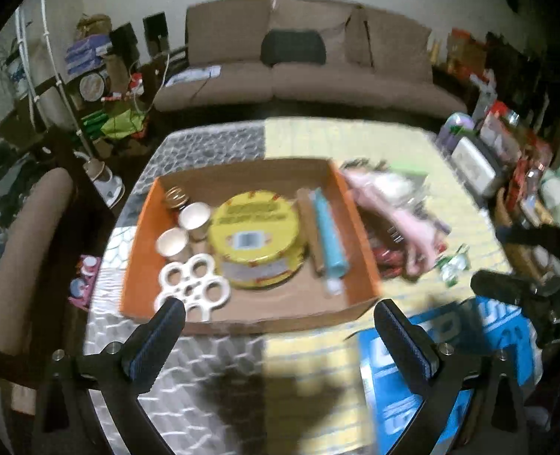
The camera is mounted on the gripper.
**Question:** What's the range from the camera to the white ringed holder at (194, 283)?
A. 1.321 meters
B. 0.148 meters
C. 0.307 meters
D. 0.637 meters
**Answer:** C. 0.307 meters

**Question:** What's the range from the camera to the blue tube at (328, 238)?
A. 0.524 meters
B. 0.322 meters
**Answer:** B. 0.322 meters

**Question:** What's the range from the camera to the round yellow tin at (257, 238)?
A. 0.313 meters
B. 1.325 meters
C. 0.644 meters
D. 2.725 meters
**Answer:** A. 0.313 meters

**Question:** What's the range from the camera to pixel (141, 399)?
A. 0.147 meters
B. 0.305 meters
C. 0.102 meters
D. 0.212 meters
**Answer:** D. 0.212 meters

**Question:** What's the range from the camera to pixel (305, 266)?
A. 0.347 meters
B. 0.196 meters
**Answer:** A. 0.347 meters

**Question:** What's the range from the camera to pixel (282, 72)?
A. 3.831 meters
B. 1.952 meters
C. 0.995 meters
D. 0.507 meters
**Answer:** C. 0.995 meters

